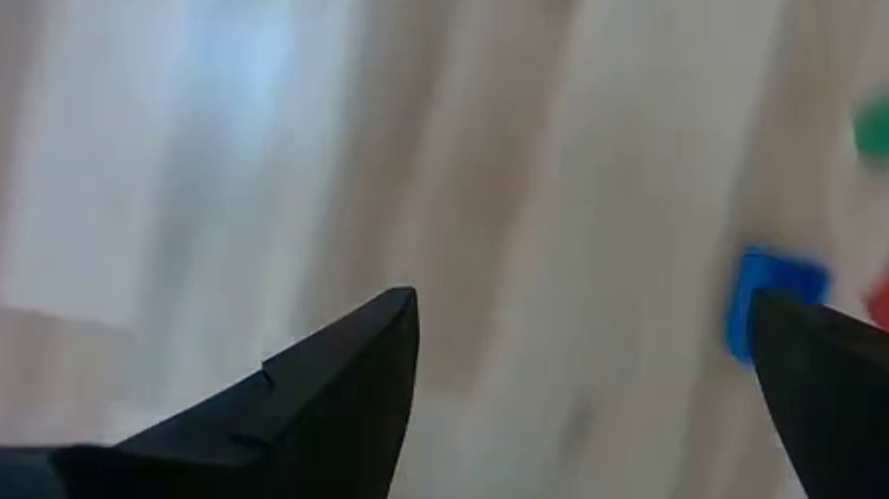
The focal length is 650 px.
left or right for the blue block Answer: right
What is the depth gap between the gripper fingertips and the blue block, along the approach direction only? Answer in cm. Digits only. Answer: 15.5
